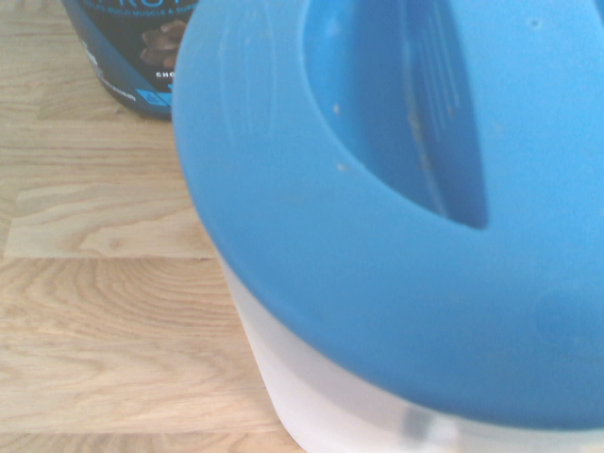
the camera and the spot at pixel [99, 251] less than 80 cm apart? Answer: Yes
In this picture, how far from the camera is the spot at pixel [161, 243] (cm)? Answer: 34.5 cm
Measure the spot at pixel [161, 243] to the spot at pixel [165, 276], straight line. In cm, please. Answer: 2.2 cm
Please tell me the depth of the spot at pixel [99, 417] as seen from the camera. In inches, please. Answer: 11.9 in
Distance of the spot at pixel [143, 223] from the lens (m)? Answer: 0.351 m
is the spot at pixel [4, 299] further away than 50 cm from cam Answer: No
